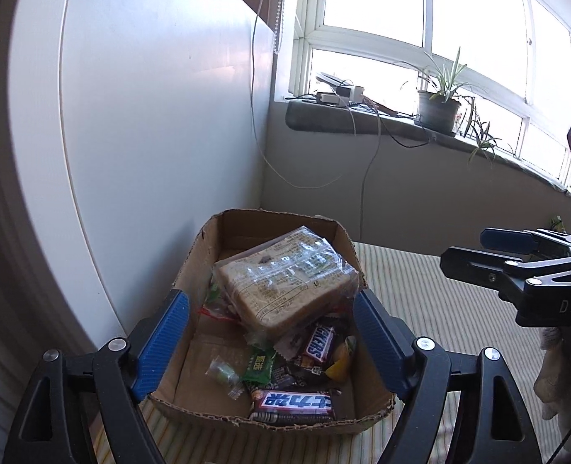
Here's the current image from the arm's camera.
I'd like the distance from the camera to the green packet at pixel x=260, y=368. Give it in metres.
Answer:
0.191 m.
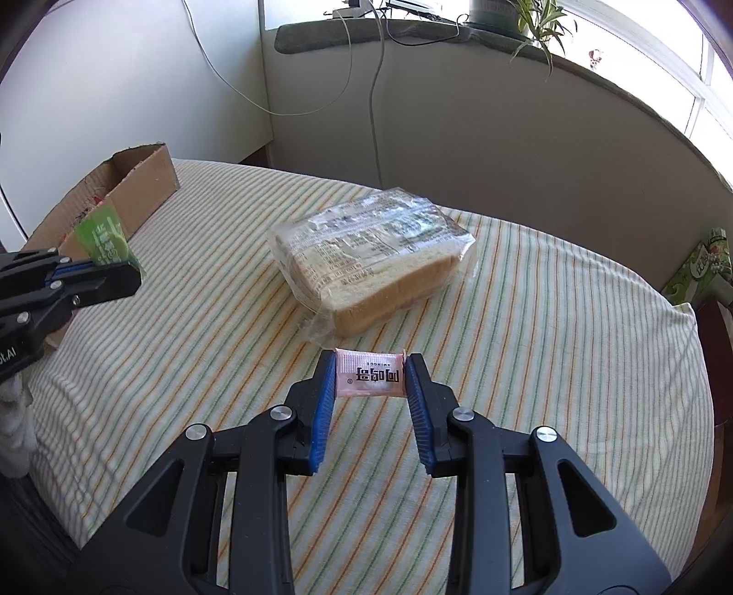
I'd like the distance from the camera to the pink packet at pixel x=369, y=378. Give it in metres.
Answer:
0.120 m.
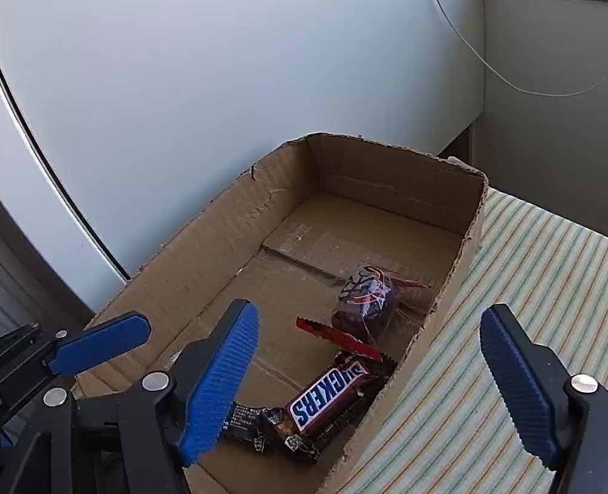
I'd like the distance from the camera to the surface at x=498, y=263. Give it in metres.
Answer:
0.243 m.
